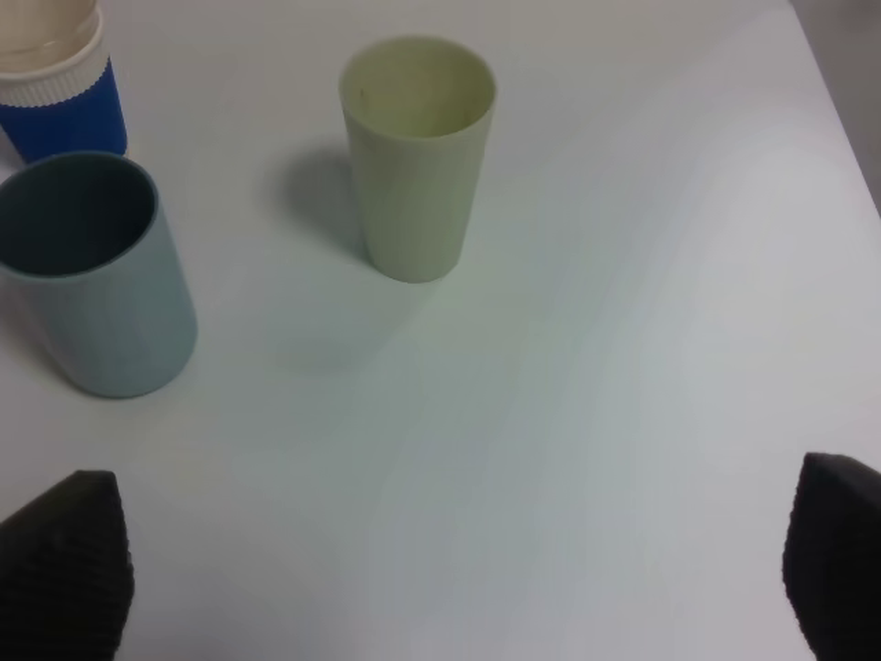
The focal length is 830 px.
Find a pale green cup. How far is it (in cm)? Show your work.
Position in the image: (417, 95)
Endpoints: (417, 37), (417, 281)
Size in the image = 281 - 37 = 244 px
Actual size ≈ 12.1 cm
Depth = focal length × actual size / size in the image = 830 × 12.1 / 244 = 41.2 cm
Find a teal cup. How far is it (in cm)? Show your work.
Position in the image: (105, 223)
Endpoints: (54, 157), (131, 396)
Size in the image = √((131 - 54)² + (396 - 157)²) = 251 px
Actual size ≈ 11.2 cm
Depth = focal length × actual size / size in the image = 830 × 11.2 / 251 = 37.0 cm
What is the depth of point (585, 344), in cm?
42.5
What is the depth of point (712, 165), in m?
0.512
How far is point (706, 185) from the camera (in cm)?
50.1
